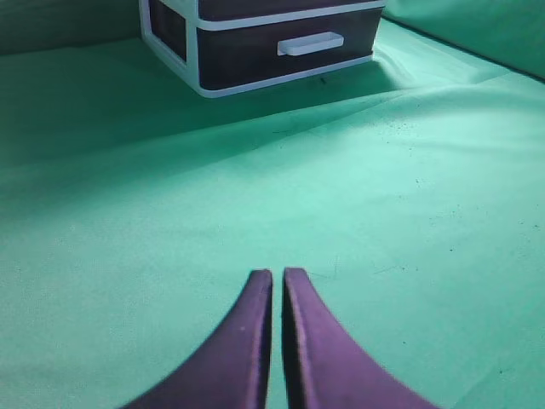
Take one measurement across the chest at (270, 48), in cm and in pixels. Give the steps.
Actual span ≈ 36.9 cm
Endpoints: (151, 48), (372, 48)
Span in pixels = 372 − 151 = 221 px
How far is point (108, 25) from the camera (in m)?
0.70
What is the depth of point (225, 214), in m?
0.41
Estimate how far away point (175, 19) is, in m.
0.59
